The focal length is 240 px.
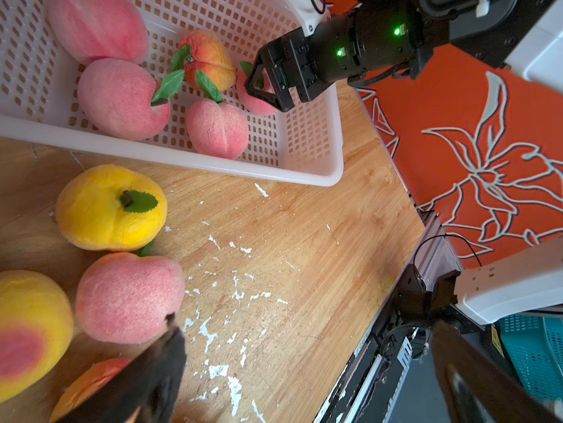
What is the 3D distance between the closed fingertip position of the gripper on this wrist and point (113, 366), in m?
0.198

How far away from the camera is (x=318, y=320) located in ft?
1.212

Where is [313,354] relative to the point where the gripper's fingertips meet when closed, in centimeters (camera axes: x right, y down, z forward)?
(4.1, 14.9, 25.6)

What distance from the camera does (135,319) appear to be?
206mm

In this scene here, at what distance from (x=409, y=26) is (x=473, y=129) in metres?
0.445

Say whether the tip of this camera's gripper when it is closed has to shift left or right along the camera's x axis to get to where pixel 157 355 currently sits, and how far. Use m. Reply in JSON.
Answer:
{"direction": "left", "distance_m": 0.049}

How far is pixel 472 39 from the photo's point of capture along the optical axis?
17.9cm

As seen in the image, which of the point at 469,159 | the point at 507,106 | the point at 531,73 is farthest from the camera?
the point at 469,159

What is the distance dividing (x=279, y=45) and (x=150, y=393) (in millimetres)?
292

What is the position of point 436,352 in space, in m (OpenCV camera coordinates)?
(0.056, 0.047, 0.082)

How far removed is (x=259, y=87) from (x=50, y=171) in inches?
9.42

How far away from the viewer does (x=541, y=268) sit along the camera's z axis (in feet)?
0.888

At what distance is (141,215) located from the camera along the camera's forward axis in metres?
0.225

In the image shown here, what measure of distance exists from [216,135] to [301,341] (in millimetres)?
286

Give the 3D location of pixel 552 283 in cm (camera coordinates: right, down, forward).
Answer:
(32.6, 8.1, 26.0)

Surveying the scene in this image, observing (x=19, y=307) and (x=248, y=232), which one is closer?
(x=19, y=307)

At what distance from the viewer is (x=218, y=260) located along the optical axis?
31.5 centimetres

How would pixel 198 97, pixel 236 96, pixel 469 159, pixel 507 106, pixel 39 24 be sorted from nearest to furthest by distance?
pixel 39 24
pixel 198 97
pixel 236 96
pixel 507 106
pixel 469 159

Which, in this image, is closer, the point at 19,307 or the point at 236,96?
the point at 19,307

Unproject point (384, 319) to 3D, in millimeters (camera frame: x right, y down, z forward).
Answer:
(198, 191, 440)

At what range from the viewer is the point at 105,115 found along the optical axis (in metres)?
0.233

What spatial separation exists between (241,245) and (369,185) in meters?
0.324

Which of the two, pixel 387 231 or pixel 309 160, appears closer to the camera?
pixel 309 160

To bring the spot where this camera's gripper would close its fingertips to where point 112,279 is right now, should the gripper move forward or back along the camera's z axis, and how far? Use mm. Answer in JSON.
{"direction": "forward", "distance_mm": 107}

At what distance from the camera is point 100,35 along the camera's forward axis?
23.9 cm

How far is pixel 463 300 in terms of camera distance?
13.82 inches

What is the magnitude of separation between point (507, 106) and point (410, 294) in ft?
1.349
